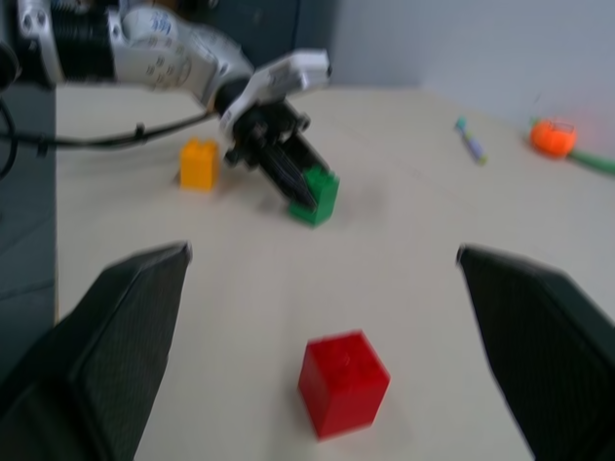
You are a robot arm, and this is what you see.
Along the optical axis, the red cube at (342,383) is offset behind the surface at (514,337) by 3.6 inches.
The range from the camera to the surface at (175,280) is 3.5 inches.
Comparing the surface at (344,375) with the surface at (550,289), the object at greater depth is the surface at (344,375).
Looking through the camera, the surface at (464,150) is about 23.3 inches away.
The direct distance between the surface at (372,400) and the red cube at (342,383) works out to 0.8 inches.
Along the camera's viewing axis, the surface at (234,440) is 7.0 inches out.
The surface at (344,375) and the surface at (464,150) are 20.2 inches apart.
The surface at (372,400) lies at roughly 7.0 inches from the camera.
